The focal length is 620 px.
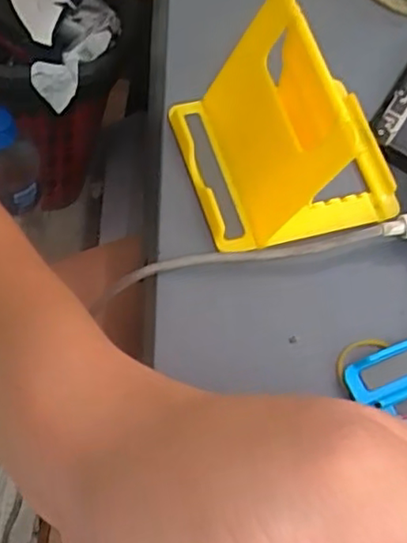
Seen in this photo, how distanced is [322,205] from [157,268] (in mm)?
76

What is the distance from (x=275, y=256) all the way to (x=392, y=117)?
0.286ft

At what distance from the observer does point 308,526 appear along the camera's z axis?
104 mm

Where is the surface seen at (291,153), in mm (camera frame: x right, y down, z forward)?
(30, -40, 231)

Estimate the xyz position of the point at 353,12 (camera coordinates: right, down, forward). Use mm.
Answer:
(69, -120, 325)

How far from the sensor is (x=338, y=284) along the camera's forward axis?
0.858ft

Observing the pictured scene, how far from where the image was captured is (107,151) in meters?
1.06

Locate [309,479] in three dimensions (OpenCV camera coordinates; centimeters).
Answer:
(1.9, 3.7, 10.6)

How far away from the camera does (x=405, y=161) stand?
11.22 inches

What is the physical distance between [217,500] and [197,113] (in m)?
0.19

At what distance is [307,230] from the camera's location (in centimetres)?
25.9

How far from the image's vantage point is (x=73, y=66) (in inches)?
28.29

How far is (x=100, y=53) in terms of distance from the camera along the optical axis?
2.436 ft

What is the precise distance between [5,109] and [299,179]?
0.60m

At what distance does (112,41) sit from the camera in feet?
2.46

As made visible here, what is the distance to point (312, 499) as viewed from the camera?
10.4 cm
